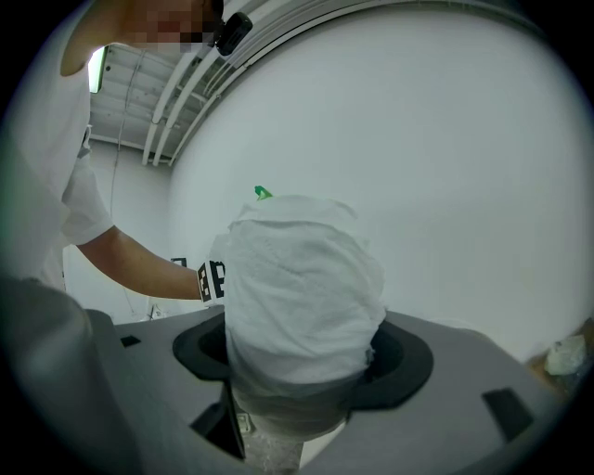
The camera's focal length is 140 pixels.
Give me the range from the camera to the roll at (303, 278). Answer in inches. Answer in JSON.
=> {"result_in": 2.9}
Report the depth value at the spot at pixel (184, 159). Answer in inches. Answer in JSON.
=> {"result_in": 51.8}
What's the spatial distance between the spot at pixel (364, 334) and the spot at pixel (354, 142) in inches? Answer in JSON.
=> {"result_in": 16.6}
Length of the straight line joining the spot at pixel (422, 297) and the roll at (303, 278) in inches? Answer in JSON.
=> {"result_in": 13.4}
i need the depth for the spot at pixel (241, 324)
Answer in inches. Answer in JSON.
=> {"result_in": 2.7}
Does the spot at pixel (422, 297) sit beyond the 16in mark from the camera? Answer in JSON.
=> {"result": false}
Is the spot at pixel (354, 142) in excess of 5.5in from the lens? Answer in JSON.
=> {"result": true}
